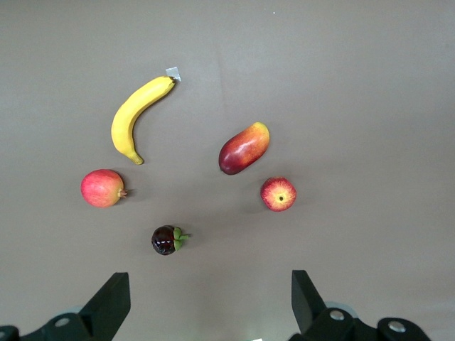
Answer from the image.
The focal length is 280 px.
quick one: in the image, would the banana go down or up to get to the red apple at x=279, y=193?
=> down
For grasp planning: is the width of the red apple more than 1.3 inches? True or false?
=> true
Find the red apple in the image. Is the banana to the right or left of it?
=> left
